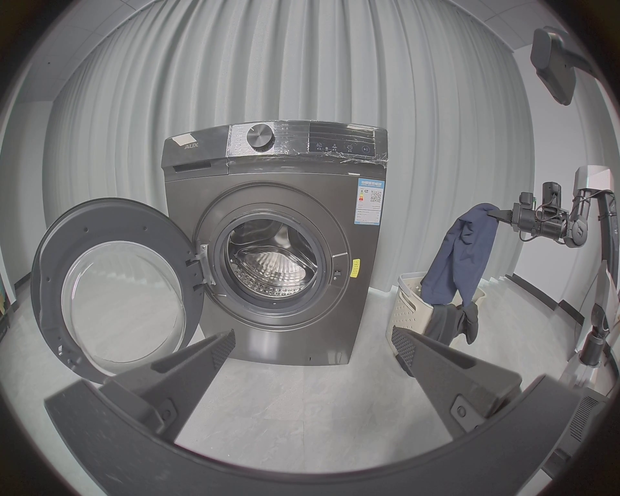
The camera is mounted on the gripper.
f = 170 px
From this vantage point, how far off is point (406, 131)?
77.2 centimetres
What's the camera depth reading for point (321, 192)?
37.9 centimetres
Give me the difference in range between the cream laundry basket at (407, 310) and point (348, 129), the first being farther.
25.8 centimetres
